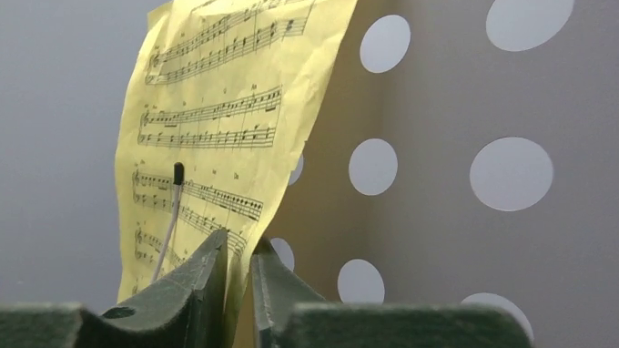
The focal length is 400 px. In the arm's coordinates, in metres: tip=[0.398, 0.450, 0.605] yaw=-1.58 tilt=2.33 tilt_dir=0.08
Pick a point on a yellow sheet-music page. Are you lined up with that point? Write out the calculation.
Yellow sheet-music page: at (228, 83)
Spot straight below the gripper: (237, 240)
Gap right in the picture ≈ -0.010 m
Gap up in the picture ≈ 0.011 m
Picture right, in the arm's axes = (cos(yaw), sin(yaw)) = (cos(-1.58), sin(-1.58)) = (-0.009, -1.000)
Picture up, in the arm's axes = (-sin(yaw), cos(yaw)) = (1.000, -0.009)
Move = gap right · picture right + gap up · picture up = -0.010 · (-0.009, -1.000) + 0.011 · (1.000, -0.009) = (0.011, 0.010) m
New position = tip + move = (0.398, 0.450) + (0.011, 0.010) = (0.409, 0.460) m
Length of the move = √(0.011² + 0.010²) = 0.015 m
Lined up (within 0.02 m)? 0.015 < 0.02, so yes
